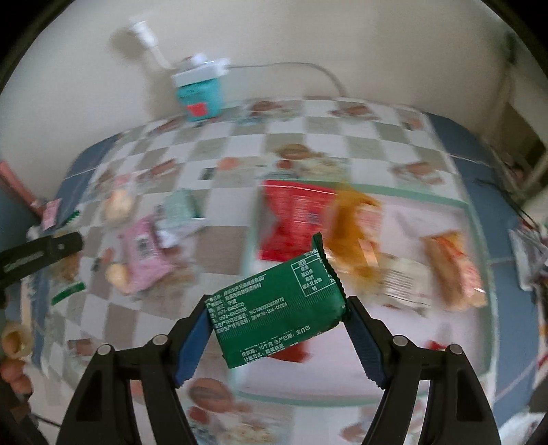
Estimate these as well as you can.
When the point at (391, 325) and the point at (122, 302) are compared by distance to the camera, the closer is the point at (391, 325).
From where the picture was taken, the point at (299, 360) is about 181 mm away.
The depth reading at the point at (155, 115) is 423 mm.
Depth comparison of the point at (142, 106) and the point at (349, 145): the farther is the point at (142, 106).
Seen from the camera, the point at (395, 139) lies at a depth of 308 mm.
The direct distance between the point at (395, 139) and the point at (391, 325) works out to 314 mm.
